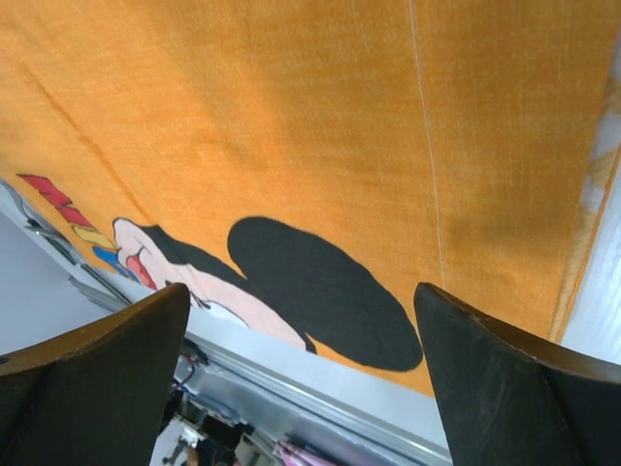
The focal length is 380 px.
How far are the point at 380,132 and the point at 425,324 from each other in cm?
7.1

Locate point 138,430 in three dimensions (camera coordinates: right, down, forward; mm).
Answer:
(-48, 54, 104)

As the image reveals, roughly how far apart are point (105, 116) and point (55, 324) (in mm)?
796

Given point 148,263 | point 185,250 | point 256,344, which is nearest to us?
point 185,250

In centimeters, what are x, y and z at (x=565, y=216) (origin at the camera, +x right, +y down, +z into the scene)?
(8.4, -0.6, 12.4)

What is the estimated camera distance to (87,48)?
181mm

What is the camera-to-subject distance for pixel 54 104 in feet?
0.80

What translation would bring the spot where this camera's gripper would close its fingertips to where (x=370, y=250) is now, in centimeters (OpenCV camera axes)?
(3.3, -1.3, 4.0)

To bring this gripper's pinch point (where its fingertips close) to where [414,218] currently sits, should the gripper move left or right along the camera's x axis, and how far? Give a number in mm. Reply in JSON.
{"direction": "right", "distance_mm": 47}

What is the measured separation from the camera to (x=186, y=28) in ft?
0.47

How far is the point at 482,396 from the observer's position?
9.2 cm

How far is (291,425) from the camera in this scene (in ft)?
2.26

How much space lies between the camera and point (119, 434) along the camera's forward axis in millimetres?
94

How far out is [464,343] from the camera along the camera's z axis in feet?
0.34

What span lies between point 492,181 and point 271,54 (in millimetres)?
88

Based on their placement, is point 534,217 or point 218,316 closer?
point 534,217

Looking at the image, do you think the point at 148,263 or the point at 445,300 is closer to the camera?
the point at 445,300

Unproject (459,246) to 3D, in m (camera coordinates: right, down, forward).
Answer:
(0.062, 0.004, 0.158)

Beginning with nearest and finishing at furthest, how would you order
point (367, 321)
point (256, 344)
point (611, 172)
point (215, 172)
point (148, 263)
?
point (611, 172) < point (215, 172) < point (367, 321) < point (148, 263) < point (256, 344)

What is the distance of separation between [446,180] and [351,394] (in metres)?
0.32

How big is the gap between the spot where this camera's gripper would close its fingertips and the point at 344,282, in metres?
0.08

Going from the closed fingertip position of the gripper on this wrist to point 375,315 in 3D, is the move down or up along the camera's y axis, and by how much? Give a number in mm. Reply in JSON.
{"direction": "down", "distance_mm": 29}

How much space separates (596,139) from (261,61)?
0.11 m

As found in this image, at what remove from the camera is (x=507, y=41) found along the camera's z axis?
0.314 feet

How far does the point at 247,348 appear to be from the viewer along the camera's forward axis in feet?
1.55

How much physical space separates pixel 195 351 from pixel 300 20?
0.61 m

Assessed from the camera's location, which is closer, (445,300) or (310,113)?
(445,300)
